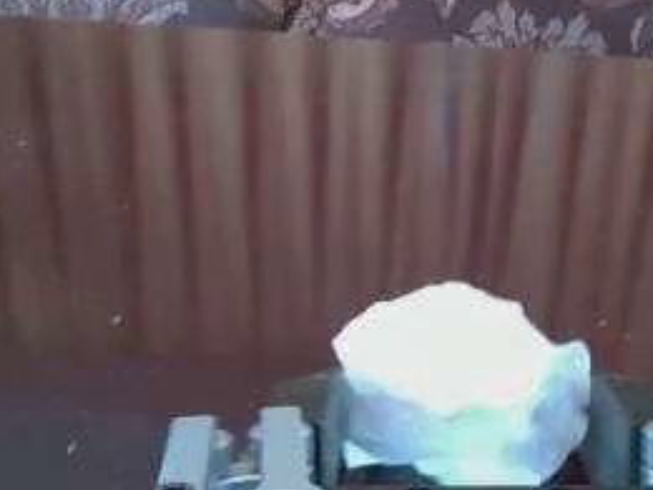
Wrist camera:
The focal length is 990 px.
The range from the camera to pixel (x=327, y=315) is 11 inches.
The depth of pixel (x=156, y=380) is 10 inches.
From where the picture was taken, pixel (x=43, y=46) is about 18 inches away.
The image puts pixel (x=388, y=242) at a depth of 12 inches.
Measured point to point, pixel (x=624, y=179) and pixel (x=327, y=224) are 4 inches apart.
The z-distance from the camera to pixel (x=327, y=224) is 12 inches.
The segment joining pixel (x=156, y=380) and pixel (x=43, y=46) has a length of 10 inches.
